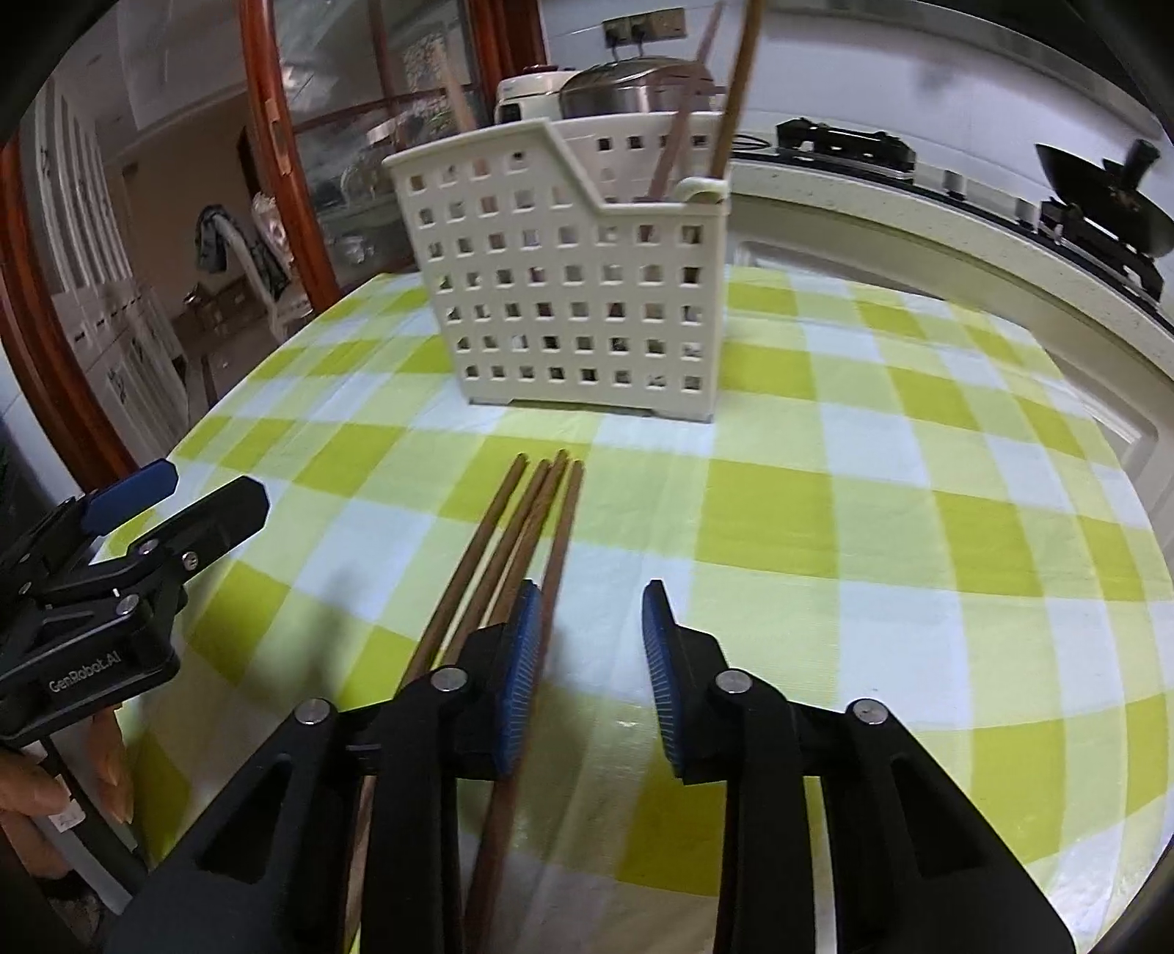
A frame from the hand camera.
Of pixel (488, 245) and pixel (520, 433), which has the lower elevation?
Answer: pixel (520, 433)
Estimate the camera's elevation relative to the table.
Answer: 14.1 centimeters
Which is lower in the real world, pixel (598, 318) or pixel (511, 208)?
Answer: pixel (598, 318)
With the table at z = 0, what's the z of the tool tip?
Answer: 2.4 centimeters
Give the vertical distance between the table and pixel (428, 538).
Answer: 0.0 centimeters
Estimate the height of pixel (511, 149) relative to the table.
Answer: 13.8 centimeters
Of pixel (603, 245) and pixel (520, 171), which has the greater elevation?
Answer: pixel (520, 171)
